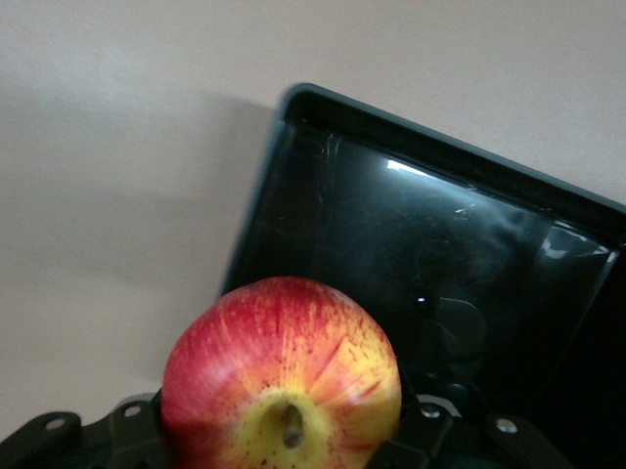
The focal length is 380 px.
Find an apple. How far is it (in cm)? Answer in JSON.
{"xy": [281, 380], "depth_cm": 9.6}
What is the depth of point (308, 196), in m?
0.300
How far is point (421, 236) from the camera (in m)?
0.314
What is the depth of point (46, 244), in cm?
29.9
